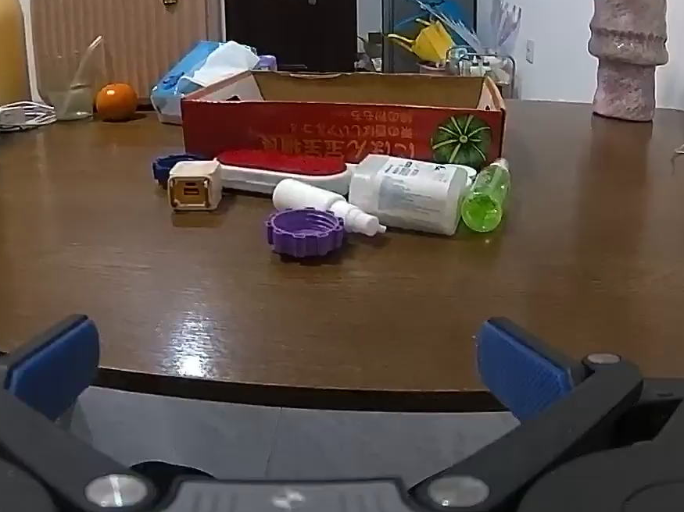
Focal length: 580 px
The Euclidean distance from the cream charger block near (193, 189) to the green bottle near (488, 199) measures 240 mm.
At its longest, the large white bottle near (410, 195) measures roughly 86 mm.
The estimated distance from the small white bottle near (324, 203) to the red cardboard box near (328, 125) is 150 mm.
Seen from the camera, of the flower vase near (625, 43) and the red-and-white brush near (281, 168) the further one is the flower vase.
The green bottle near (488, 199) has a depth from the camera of 422 mm.
